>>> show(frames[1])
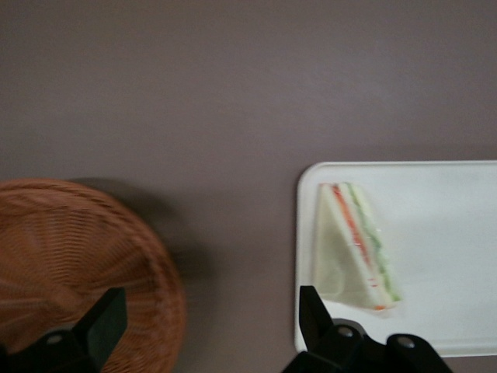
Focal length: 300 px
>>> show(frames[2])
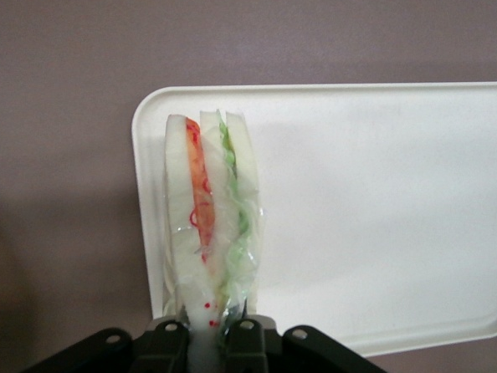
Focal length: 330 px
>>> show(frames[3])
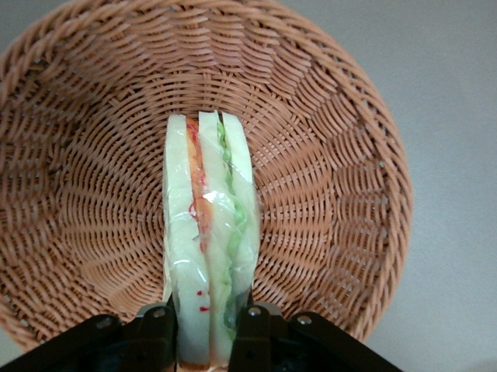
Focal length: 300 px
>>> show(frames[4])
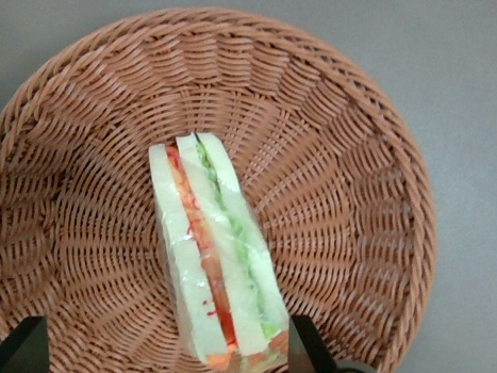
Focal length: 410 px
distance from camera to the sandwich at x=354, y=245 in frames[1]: 0.384 m
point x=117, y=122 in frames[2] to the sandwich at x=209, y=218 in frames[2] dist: 0.153 m
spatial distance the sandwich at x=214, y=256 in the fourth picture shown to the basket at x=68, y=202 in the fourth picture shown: 0.136 m
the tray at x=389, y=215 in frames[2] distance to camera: 0.312 m
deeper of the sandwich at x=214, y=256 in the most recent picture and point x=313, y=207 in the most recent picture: point x=313, y=207 in the most recent picture
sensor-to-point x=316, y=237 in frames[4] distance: 0.298 m
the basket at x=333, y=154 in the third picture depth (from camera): 0.217 m
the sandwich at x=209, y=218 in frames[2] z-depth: 0.162 m
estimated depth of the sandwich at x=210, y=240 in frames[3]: 0.135 m
